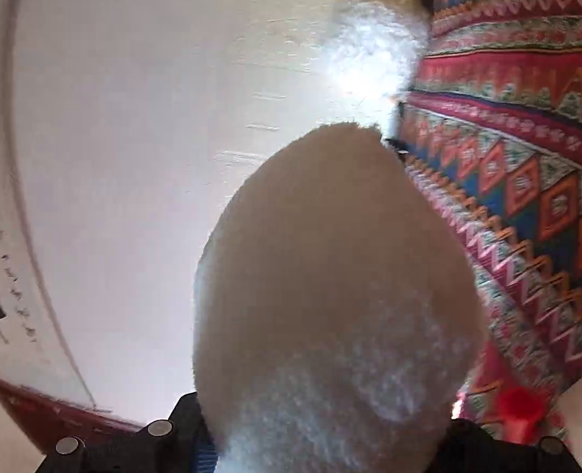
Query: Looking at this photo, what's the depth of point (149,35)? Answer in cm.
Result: 46.3 centimetres
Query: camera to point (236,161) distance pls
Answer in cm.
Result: 58.4 centimetres
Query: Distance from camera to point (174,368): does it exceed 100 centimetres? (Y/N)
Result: N
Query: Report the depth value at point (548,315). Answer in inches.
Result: 6.0 inches
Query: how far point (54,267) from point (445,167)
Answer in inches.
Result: 34.2 inches
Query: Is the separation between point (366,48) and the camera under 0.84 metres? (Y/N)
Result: Y
